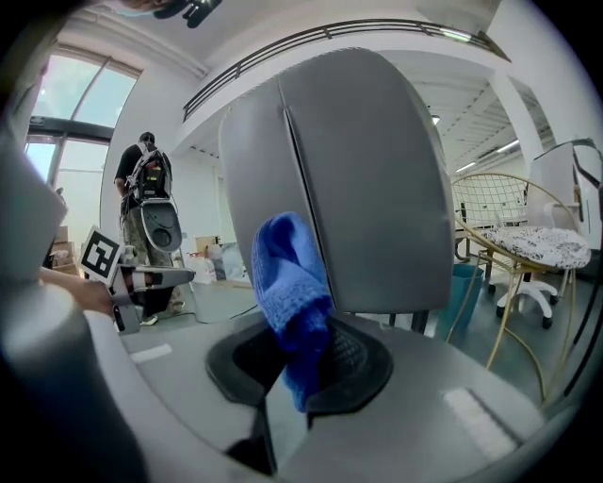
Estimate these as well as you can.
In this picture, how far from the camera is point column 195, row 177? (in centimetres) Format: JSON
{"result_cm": 257}
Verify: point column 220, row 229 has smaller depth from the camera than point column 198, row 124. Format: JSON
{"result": false}
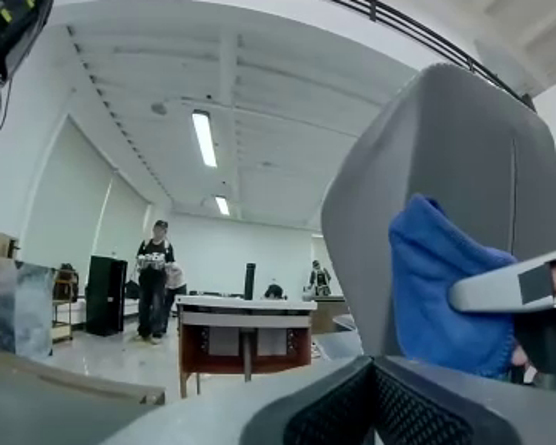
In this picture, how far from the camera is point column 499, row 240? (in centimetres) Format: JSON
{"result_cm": 19}
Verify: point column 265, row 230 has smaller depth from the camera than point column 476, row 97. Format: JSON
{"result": false}
